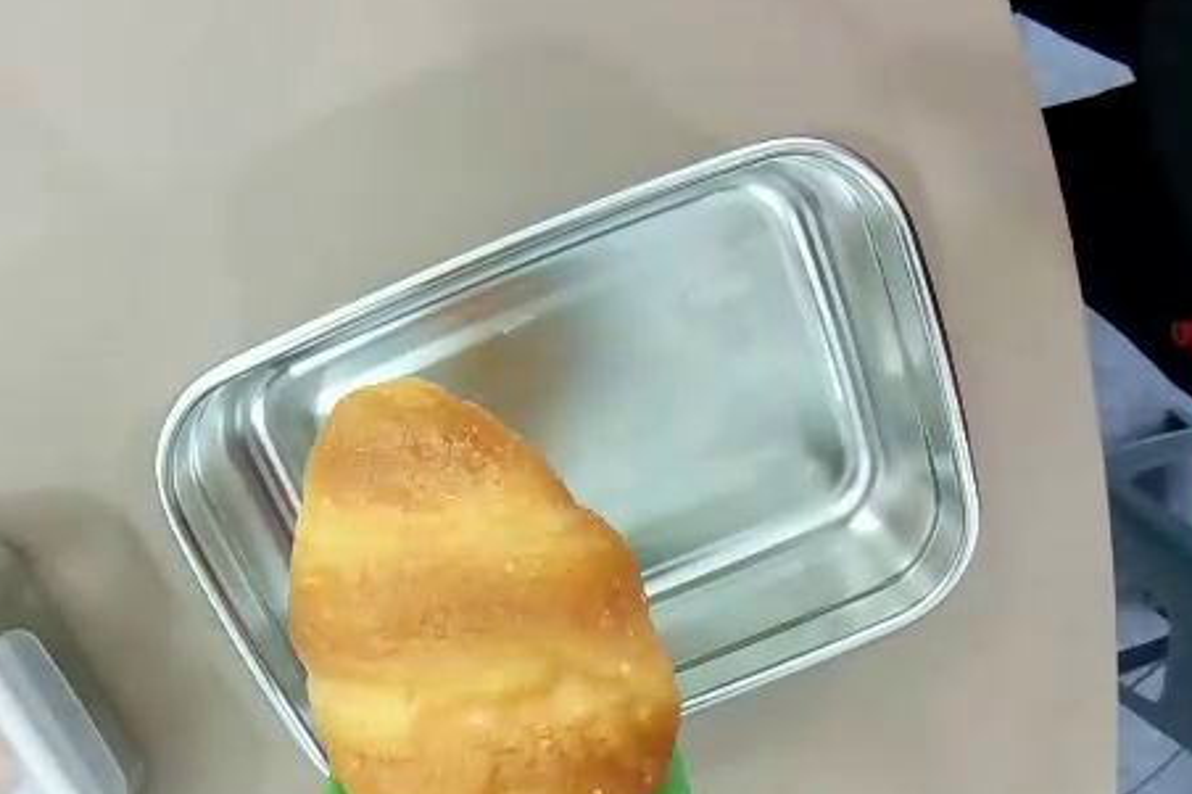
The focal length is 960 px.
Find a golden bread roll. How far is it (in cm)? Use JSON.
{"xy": [494, 697], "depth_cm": 10.6}
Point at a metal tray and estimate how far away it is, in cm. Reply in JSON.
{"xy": [710, 341], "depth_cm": 25.9}
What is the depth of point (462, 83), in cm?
23.5
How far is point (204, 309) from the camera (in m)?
0.255
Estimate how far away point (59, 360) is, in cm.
25.8
